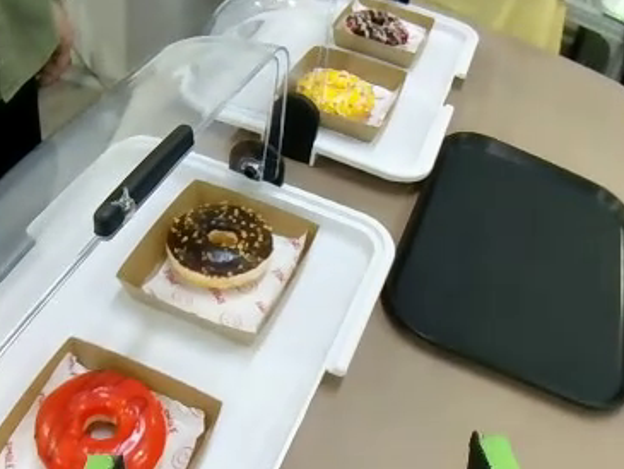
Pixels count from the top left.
Q: Say the depth of the tray at pixel (517,266). (Unit: millimetres)
A: 622 mm
Q: Say the depth of the spot at pixel (512,77). (Unit: millimetres)
A: 919 mm
Q: Say the depth of the red donut at pixel (100,427). (Unit: millimetres)
A: 402 mm
Q: Say the depth of the spot at pixel (585,228). (Unit: millimetres)
A: 689 mm
Q: Say the depth of the spot at pixel (551,283). (Unit: millimetres)
A: 614 mm
Q: Say the depth of the spot at pixel (252,464). (Unit: millimetres)
A: 423 mm
Q: The red donut at pixel (100,427) to the tray at pixel (517,266), how far in millimetres?
A: 436 mm
Q: Between the spot at pixel (549,300) and the spot at pixel (621,91), what's closest to the camera?
A: the spot at pixel (549,300)
